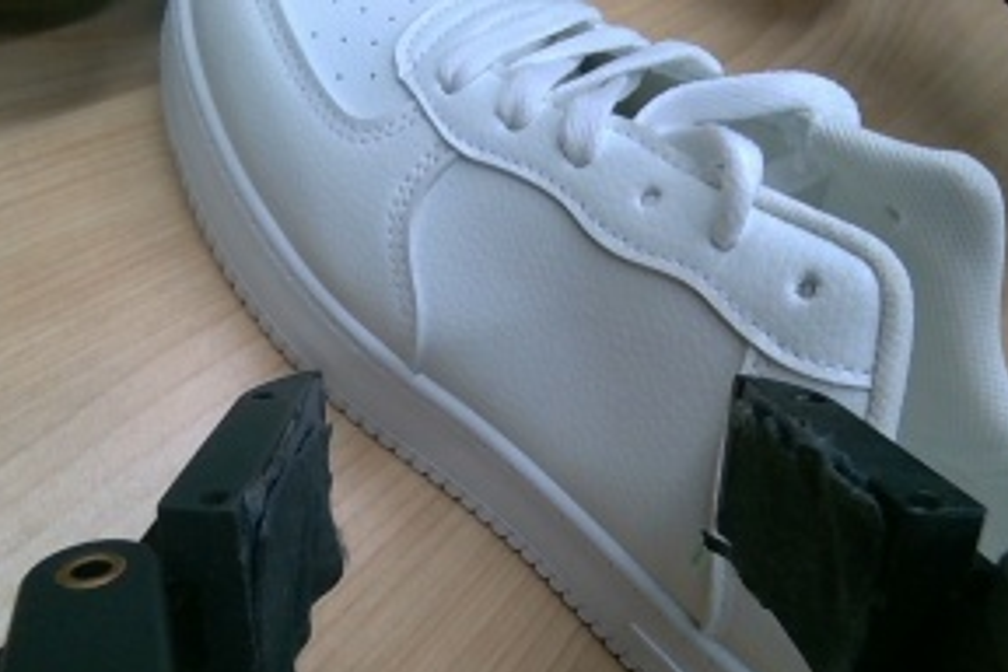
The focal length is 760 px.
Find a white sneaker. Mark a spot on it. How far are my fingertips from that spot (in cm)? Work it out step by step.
Where the fingertips would meet: pixel (519, 433), depth: about 11.2 cm
White sneaker: pixel (509, 243), depth: about 15.0 cm
Forward = object depth - fingertip depth = 15.0 - 11.2 = 3.8 cm
Right of the fingertips: about 0.1 cm
Down from the fingertips: about -3.7 cm
Distance = sqrt(forward^2 + right^2 + down^2) = sqrt(3.8^2 + 0.1^2 + (-3.7)^2) = 5.3 cm
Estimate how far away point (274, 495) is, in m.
0.08
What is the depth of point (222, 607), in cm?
7.3
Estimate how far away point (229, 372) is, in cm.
18.4
